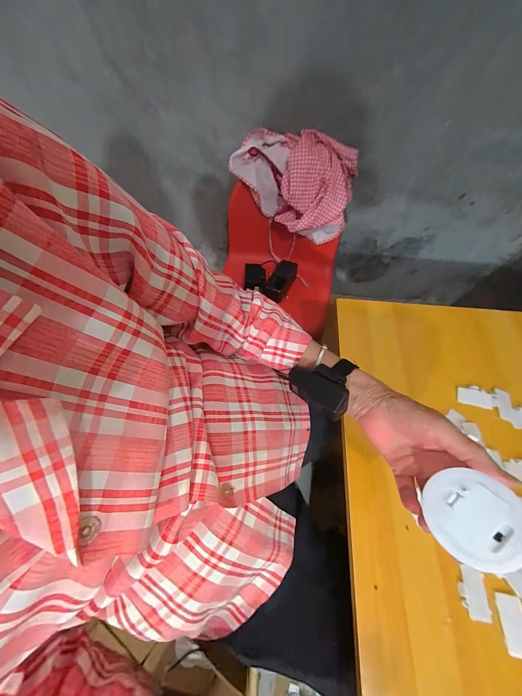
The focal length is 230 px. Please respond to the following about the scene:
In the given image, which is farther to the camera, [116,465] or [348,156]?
[348,156]

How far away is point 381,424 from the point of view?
0.815 ft

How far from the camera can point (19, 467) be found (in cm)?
10.7

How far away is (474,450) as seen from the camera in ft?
0.641

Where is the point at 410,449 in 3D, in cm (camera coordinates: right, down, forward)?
(15.5, 10.6, 24.4)

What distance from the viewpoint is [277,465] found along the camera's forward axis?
0.273m

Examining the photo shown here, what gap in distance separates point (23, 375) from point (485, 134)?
35.86 inches

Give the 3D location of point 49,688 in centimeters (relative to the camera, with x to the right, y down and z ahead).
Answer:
(-18.7, 30.2, 20.8)

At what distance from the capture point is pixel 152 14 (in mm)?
417

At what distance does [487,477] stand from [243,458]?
0.681 feet

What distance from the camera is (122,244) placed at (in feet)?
0.517

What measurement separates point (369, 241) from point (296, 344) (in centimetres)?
72.7

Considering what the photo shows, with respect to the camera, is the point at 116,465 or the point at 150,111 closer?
the point at 116,465

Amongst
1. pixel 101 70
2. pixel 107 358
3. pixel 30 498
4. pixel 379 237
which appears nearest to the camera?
pixel 30 498

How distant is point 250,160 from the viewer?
58.0 cm

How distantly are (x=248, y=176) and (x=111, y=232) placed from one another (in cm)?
54.6

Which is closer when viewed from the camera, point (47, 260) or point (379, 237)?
point (47, 260)

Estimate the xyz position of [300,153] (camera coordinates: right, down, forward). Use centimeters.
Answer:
(8.9, -44.0, 53.1)

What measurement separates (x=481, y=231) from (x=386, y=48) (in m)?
0.562

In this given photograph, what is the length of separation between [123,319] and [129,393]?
0.050m

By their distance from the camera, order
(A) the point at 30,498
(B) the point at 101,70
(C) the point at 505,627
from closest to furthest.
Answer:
(A) the point at 30,498, (C) the point at 505,627, (B) the point at 101,70

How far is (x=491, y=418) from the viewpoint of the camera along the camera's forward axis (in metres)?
0.346

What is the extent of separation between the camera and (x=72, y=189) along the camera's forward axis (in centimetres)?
12.9
